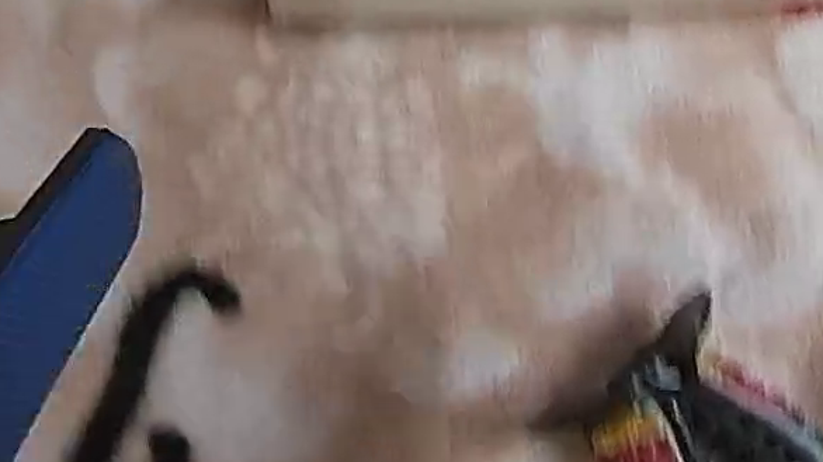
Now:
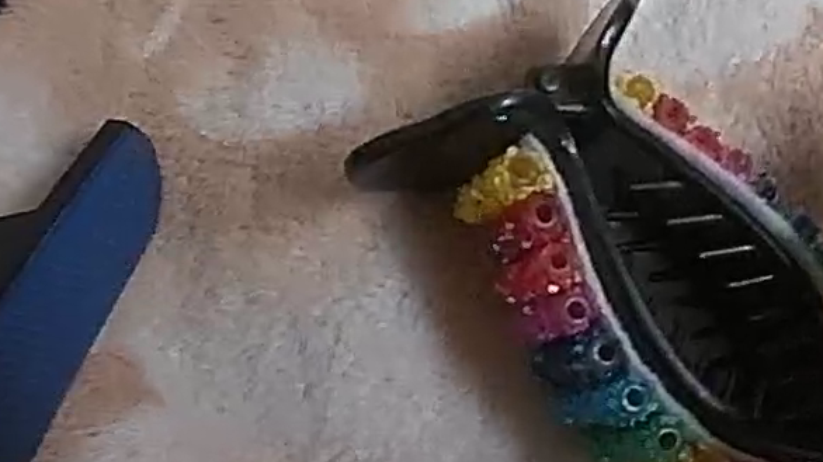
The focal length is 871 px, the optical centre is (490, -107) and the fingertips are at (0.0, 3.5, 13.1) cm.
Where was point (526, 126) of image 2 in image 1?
[645, 395]
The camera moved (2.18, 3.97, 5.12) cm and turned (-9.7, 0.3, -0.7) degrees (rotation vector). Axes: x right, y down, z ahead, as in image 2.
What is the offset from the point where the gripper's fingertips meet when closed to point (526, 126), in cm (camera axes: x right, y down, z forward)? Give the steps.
Match in image 1: (645, 395)
Lens distortion: too large to triangulate
Depth ~ 9.7 cm
Right of the camera = (x - centre x) * depth / focal length = (526 - 490) * 9.7 / 871 = 0.4 cm
Down from the camera = (y - centre y) * depth / focal length = (126 - (-107)) * 9.7 / 871 = 2.6 cm
Offset = (right, down, depth) - fingertips = (0.4, 2.6, 9.7) - (0.0, 3.5, 13.1) = (0.4, -0.9, -3.4) cm
Is that point where the fingertips would close? maybe
